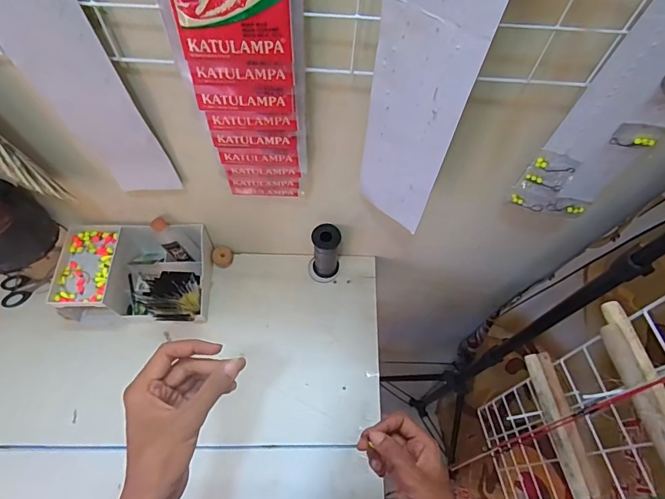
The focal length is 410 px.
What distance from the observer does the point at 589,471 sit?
528 mm

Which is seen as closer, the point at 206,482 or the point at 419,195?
the point at 419,195

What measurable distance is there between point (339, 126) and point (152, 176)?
268 mm

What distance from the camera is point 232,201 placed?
2.671 ft

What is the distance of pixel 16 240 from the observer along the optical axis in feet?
2.007

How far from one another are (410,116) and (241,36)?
17.7 centimetres

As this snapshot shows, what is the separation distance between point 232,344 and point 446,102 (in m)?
0.522

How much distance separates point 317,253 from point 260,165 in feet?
0.757

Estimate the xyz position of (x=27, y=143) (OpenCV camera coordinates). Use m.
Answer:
(-0.429, -0.149, 0.576)

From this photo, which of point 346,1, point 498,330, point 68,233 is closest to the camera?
point 346,1

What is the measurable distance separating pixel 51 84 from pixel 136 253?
37.0 cm

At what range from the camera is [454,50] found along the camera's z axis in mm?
341

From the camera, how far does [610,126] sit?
0.443m

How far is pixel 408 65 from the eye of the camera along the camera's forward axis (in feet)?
1.244

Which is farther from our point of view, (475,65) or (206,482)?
(206,482)

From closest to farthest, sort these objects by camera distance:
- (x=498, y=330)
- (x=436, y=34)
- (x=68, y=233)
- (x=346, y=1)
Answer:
(x=436, y=34) < (x=346, y=1) < (x=68, y=233) < (x=498, y=330)

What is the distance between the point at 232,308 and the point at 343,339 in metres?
0.207

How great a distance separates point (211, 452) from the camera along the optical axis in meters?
0.631

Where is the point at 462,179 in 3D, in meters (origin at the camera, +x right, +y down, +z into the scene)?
(0.178, -0.096, 0.574)

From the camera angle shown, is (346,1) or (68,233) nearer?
(346,1)

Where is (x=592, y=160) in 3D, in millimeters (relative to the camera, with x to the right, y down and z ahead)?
(302, -104, 488)

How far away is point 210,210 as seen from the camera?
0.806 metres

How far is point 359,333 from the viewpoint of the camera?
73.3 centimetres
